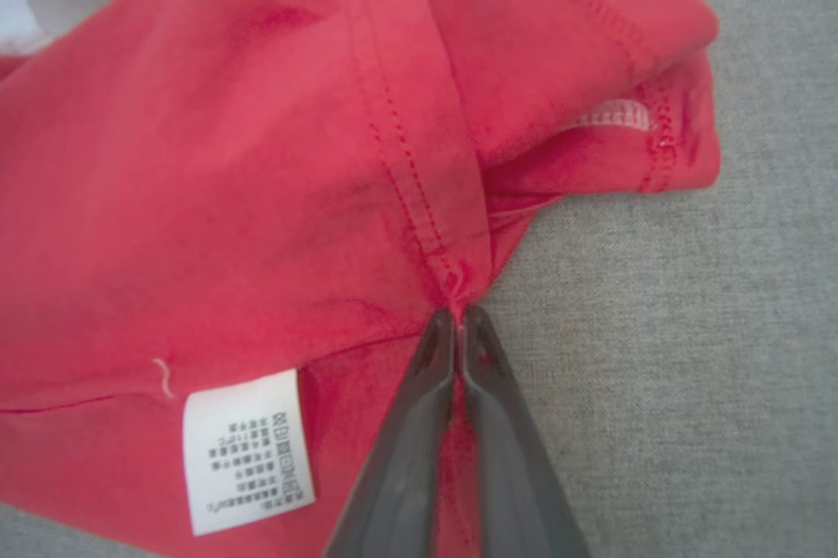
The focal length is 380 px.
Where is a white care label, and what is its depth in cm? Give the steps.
Position in the image: (247, 449)
Endpoints: (234, 386), (255, 522)
Span in pixels = √((255 - 234)² + (522 - 386)²) = 138 px
Physical span ≈ 3.4 cm
Distance = focal length × physical span / span in pixels = 380 × 3.4 / 138 = 9.4 cm
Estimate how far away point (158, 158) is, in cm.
8.6
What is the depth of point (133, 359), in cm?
10.5
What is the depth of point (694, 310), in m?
0.099
